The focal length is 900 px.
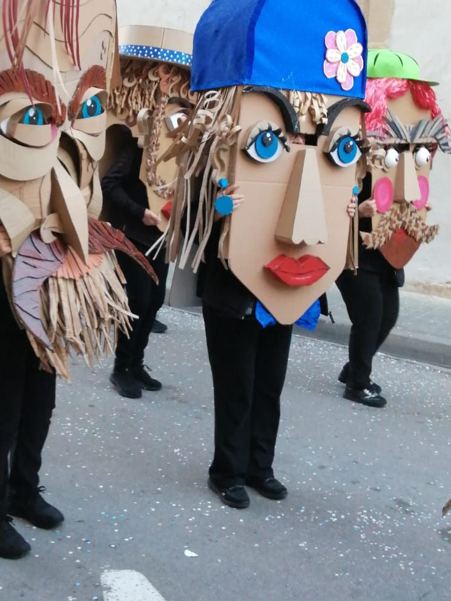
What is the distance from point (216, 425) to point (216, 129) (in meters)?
1.18

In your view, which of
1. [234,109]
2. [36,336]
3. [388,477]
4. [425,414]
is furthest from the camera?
[425,414]

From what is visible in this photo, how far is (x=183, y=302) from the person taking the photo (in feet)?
12.5

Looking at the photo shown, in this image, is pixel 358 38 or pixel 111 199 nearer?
pixel 358 38

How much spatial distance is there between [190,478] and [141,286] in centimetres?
140

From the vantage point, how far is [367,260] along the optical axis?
5000 mm

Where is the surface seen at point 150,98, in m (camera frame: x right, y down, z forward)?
(-0.41, -1.09, 4.80)

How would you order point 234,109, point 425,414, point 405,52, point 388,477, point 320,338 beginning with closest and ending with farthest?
point 234,109 → point 388,477 → point 425,414 → point 320,338 → point 405,52

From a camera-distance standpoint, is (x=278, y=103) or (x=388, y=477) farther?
(x=388, y=477)

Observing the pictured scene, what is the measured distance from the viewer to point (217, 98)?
3.36m

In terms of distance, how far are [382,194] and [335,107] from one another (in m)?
1.39

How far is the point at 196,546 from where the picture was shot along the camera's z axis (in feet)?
10.8

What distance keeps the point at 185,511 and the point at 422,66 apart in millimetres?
5952

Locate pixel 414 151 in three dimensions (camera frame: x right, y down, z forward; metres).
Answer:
(1.03, -0.82, 4.93)

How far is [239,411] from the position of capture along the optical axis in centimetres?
354

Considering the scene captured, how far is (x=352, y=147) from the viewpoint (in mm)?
3483

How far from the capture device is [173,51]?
4817 millimetres

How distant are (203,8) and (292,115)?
6743 mm

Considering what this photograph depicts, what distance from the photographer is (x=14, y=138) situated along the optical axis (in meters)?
2.66

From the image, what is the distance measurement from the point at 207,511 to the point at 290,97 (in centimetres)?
163

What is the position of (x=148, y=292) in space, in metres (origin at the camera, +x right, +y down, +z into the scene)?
(-0.43, -0.05, 5.02)

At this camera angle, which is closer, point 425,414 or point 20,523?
point 20,523

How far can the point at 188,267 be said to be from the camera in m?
3.69
